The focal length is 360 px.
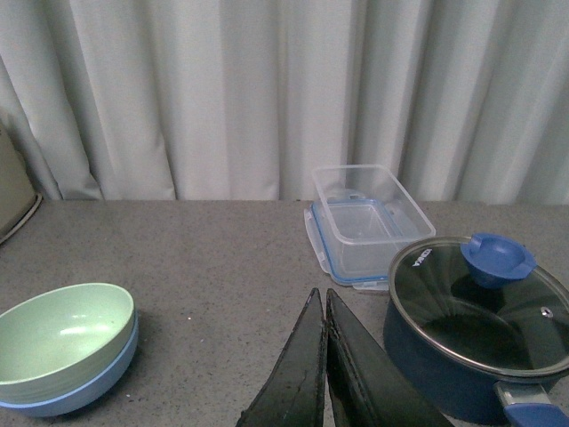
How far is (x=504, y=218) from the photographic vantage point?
621 mm

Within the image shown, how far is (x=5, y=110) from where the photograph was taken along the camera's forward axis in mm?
554

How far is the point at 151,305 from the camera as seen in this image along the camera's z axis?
1.442ft

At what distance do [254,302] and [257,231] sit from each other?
0.517ft

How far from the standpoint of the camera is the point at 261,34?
0.507m

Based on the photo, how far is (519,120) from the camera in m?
0.583

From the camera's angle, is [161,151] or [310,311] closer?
[310,311]

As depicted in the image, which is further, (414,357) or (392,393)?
(414,357)

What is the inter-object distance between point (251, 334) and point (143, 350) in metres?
0.117

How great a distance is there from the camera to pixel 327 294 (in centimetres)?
10.3

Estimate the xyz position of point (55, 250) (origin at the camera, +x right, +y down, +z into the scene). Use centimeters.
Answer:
(-34.9, 4.9, 53.3)

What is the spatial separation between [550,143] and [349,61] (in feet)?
1.281

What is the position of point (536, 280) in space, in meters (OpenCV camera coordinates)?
(0.247, 0.062, 0.344)

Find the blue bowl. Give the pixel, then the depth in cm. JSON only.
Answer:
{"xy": [100, 383], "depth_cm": 30.0}

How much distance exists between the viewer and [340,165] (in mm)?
620

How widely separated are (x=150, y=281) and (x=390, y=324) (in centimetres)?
31.3

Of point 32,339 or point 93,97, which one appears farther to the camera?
point 93,97

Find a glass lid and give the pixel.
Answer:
[476, 326]

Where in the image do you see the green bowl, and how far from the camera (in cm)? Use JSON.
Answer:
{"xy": [60, 333], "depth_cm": 37.0}

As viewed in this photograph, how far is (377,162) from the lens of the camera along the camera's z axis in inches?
24.85
